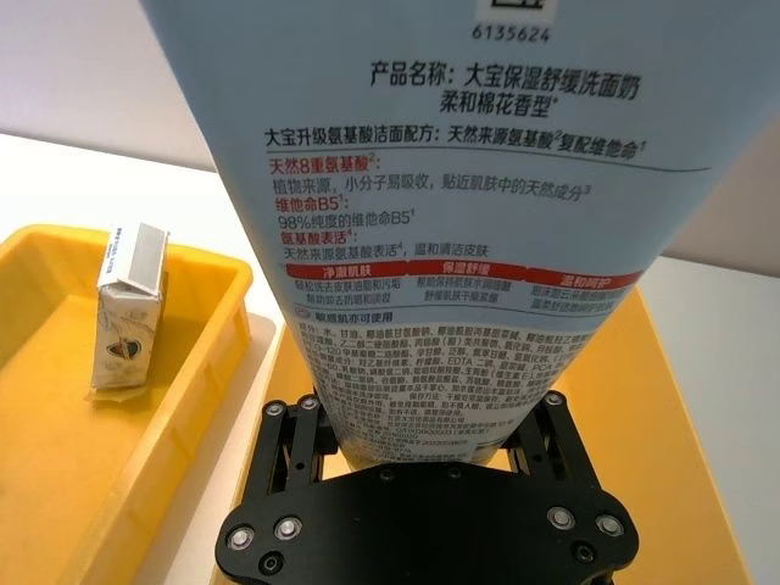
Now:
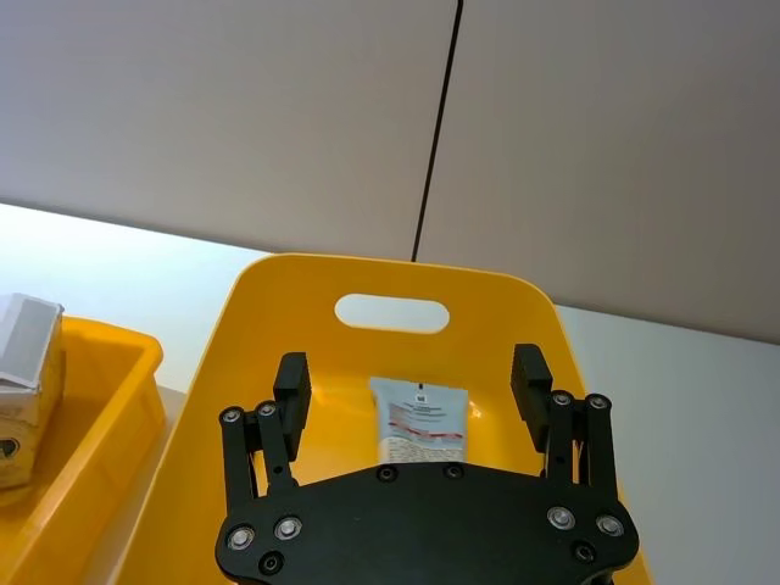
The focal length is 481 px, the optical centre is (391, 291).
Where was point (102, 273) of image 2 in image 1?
[184, 212]
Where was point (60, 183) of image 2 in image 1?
[141, 130]
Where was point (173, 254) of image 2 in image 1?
hidden
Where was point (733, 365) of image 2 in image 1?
out of view
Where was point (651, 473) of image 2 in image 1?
[700, 402]
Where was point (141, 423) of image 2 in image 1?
[235, 337]
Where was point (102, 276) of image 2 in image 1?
[185, 215]
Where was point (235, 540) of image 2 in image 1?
on the gripper
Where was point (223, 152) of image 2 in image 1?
hidden
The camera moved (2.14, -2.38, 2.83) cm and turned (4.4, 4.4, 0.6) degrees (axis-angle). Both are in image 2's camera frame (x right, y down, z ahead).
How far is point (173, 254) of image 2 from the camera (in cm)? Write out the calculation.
Same point in image 1: hidden, so can't triangulate
Depth by eye ≈ 46.6 cm
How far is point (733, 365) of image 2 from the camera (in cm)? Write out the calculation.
Same point in image 1: out of view, so can't triangulate
Depth by eye ≈ 47.3 cm
